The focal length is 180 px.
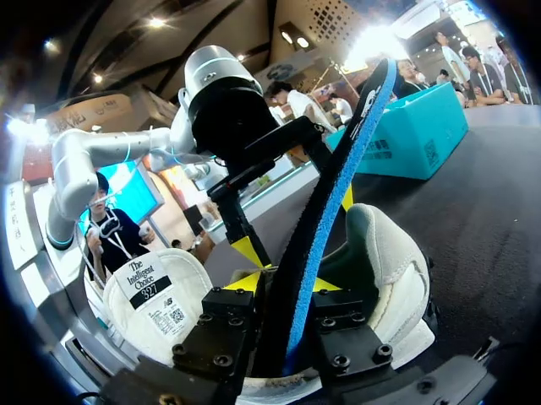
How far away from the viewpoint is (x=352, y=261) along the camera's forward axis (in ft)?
0.367

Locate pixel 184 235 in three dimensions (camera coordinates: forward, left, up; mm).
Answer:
(3644, 2268, -657)

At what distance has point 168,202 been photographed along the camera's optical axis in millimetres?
3828

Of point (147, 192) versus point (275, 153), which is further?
point (147, 192)

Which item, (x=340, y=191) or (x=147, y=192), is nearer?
(x=340, y=191)

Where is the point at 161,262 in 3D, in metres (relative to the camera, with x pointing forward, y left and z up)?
(0.107, 0.092, -0.042)

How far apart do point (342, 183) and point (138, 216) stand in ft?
5.011

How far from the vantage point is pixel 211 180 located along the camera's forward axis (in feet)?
5.843

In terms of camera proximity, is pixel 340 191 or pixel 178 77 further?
pixel 178 77

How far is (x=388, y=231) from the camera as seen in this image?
0.277 feet

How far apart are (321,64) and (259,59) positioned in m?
2.305

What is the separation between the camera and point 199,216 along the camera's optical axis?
1758mm

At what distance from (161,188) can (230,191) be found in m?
4.864

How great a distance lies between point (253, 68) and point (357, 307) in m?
7.424

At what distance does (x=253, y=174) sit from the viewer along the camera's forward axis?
7.10 inches

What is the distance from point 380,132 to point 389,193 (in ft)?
0.412

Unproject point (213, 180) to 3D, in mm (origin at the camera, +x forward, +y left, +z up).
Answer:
(1789, 740, 293)

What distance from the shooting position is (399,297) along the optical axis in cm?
6.8

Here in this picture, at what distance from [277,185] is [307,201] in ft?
2.262

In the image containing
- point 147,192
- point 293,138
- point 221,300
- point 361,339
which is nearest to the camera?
point 361,339

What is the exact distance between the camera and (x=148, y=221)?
117.4 centimetres

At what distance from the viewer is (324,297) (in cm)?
7.6

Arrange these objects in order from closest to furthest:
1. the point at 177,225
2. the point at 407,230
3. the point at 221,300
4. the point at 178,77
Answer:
the point at 221,300 → the point at 407,230 → the point at 177,225 → the point at 178,77
